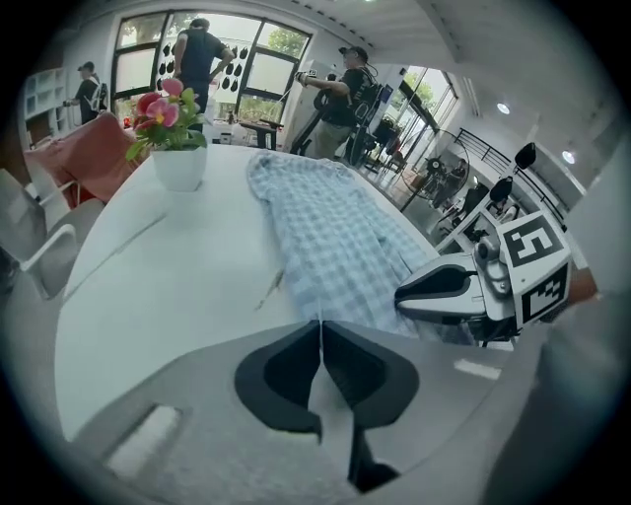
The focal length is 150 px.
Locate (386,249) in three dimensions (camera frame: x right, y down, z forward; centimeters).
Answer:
(12.0, 0.3, 24.6)

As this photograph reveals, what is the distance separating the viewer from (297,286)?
5.96 inches

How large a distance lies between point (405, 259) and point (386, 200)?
32.1 centimetres

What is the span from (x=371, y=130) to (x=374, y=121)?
0.250m

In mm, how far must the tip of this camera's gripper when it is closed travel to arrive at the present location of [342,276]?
76

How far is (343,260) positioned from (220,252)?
0.150 metres

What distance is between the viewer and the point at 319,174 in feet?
1.232

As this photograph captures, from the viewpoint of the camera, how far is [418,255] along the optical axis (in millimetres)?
264

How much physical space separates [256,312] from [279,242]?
3.54 inches

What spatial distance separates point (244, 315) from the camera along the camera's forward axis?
114 mm

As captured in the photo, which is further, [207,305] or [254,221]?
[254,221]

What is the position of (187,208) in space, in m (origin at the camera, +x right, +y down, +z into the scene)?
(-0.177, -0.053, 0.161)

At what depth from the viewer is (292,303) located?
0.451 ft

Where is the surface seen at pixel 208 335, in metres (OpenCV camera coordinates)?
(-0.086, 0.070, 0.091)

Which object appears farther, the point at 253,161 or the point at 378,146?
the point at 378,146

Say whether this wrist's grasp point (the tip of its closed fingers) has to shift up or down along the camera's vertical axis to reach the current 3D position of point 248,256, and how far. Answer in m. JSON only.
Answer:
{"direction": "up", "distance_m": 0.043}

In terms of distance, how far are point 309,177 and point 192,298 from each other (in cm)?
33.8

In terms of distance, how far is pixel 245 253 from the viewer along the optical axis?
154mm

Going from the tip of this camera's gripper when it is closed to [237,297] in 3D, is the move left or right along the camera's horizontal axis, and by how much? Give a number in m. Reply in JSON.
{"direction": "left", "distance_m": 0.081}

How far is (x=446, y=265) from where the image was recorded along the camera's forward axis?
153 millimetres

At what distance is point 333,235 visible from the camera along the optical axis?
227 mm

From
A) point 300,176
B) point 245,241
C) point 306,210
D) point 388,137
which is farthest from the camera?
point 388,137

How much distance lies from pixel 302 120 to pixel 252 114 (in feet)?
3.569

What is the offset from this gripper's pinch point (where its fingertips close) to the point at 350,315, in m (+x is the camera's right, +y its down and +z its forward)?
(0.027, 0.019, 0.039)

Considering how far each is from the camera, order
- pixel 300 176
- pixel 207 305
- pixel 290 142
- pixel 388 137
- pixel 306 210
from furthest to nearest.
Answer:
pixel 388 137 > pixel 290 142 > pixel 300 176 > pixel 306 210 > pixel 207 305

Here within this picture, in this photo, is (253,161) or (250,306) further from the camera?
(253,161)

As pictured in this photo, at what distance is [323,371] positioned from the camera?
10.8 centimetres
